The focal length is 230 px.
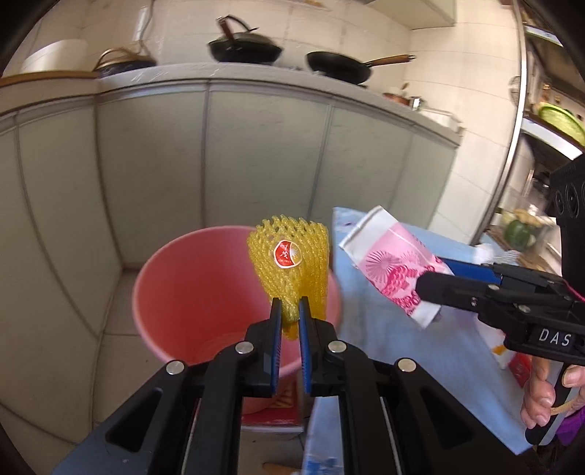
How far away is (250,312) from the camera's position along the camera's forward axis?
0.389 meters

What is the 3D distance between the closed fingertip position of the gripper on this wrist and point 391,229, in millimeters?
91

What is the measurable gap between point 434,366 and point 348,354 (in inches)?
7.55

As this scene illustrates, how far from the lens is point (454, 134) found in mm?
785

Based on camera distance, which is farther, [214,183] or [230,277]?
[214,183]

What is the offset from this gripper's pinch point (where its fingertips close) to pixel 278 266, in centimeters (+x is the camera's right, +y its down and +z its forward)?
(-0.7, -2.4, 0.1)

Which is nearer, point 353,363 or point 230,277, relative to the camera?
point 353,363

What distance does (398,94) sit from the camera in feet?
3.270

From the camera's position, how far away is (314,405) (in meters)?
0.143

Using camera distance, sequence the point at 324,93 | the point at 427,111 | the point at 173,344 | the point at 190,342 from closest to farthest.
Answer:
the point at 173,344 < the point at 190,342 < the point at 324,93 < the point at 427,111

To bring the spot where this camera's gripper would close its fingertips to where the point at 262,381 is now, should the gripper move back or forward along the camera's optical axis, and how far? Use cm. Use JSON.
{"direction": "back", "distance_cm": 6.3}

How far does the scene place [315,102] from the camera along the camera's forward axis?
2.012 feet

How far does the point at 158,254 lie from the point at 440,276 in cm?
27.9

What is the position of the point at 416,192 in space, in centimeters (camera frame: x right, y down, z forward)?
(61.6, -27.2, 95.8)

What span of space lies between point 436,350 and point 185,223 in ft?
2.617

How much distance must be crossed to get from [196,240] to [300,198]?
581 millimetres

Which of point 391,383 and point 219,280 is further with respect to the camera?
point 219,280

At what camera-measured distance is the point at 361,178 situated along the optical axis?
2.734 ft

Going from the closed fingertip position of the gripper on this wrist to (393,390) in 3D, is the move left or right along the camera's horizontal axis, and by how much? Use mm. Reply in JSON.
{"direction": "right", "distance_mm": 37}

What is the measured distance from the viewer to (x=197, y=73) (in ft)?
1.491

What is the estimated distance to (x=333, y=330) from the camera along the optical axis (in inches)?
3.71

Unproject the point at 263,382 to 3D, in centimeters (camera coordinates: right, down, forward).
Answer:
(-0.9, 4.6, 6.7)

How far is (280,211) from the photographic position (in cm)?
82.8

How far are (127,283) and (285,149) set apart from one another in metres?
0.801

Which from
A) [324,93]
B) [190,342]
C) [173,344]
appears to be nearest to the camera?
[173,344]

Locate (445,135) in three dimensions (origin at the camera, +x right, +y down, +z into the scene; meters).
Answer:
(0.735, -0.535, 0.782)

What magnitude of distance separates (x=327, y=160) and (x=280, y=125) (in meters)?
0.212
